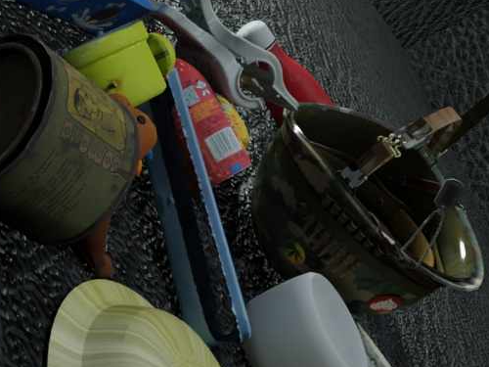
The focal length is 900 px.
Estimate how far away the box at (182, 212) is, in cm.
66.3
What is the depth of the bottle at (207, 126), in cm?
75.4
